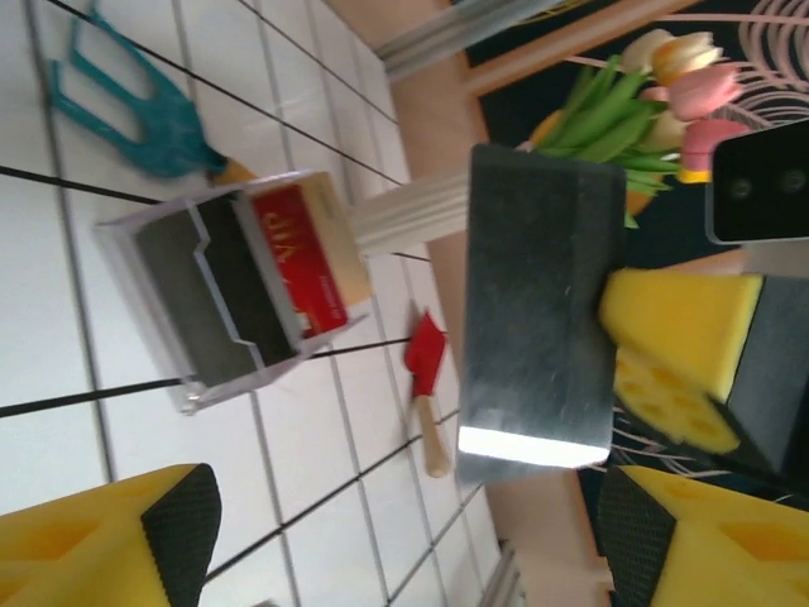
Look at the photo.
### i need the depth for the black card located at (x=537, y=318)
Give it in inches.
5 in

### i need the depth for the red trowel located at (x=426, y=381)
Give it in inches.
21 in

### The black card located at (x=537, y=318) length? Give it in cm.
8 cm

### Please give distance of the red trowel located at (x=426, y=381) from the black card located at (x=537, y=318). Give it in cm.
42 cm

